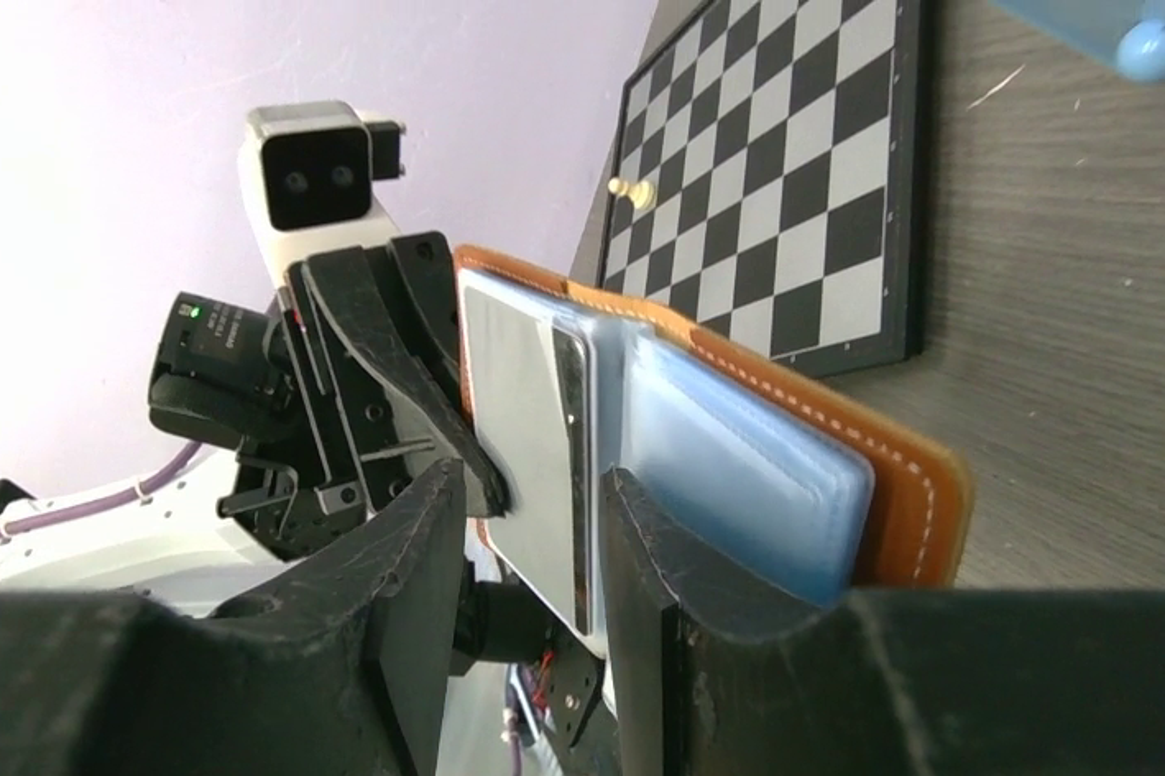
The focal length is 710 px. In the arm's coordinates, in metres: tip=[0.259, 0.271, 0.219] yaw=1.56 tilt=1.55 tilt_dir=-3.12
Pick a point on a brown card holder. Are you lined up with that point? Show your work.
Brown card holder: at (920, 505)
Where the gripper would land if it went straight down: (1127, 622)
Error right in the picture ~ 0.064 m (measured parallel to the ground, though from here the point appears left of the landing spot)
Error up in the picture ~ -0.032 m (measured parallel to the ground, though from here the point appears above the landing spot)
Picture right, in the arm's axes = (cos(yaw), sin(yaw)) = (cos(1.56), sin(1.56)) = (0.011, 1.000)
Picture up, in the arm's axes = (-sin(yaw), cos(yaw)) = (-1.000, 0.011)
Move = error right * picture right + error up * picture up = 0.064 * (0.011, 1.000) + (-0.032) * (-1.000, 0.011) = (0.033, 0.064) m
New position = tip + move = (0.259, 0.271) + (0.033, 0.064) = (0.292, 0.335) m
Length of the move = sqrt(0.033**2 + 0.064**2) = 0.072 m
Lined up (within 0.02 m)? 0.072 >= 0.02, so no
